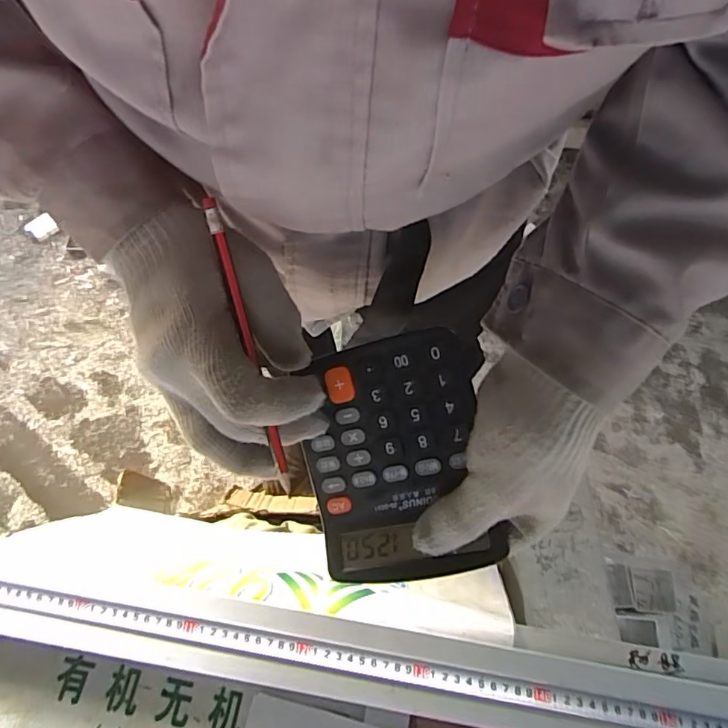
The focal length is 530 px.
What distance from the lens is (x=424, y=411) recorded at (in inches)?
12.62

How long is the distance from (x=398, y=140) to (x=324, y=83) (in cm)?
3.2

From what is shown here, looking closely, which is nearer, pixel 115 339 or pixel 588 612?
pixel 588 612

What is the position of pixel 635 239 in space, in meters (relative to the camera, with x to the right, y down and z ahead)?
(0.128, -0.059, 0.249)

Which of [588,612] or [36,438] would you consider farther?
[36,438]

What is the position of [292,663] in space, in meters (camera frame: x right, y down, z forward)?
(-0.060, 0.254, 0.446)

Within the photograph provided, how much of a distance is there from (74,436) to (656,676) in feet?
3.804

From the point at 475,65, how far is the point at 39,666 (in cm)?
59.2

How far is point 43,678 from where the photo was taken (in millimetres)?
479

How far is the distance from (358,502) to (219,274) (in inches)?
6.55

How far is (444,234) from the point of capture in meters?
0.365

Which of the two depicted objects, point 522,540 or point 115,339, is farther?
point 115,339

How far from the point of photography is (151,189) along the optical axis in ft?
0.930

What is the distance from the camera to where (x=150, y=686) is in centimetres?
47.7

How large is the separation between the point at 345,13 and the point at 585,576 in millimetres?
594

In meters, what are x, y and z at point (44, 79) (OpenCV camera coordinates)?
(-0.159, -0.142, 0.262)

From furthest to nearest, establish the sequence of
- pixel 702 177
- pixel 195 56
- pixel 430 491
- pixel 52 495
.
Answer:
pixel 52 495
pixel 430 491
pixel 702 177
pixel 195 56

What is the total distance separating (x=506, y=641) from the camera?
0.486 meters

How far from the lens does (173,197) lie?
0.286 m

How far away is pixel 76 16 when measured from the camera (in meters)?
0.185

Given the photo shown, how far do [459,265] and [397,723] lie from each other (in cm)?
39.8

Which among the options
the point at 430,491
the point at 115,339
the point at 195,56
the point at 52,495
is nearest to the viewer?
the point at 195,56

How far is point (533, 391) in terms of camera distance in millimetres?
269
